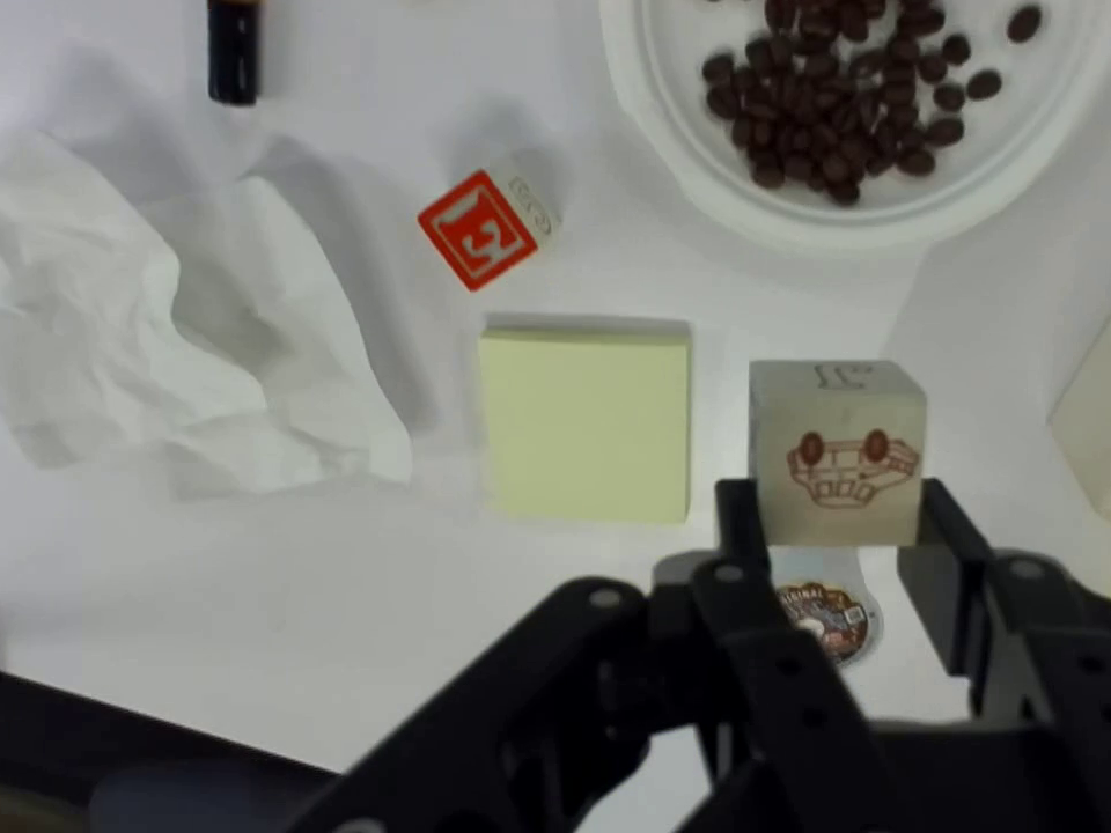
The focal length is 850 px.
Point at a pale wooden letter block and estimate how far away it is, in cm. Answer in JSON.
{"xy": [843, 469], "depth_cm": 15.5}
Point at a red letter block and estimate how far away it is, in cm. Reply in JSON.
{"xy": [478, 229], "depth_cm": 26.6}
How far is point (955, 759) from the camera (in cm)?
9.2
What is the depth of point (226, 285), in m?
0.32
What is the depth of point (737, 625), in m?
0.11
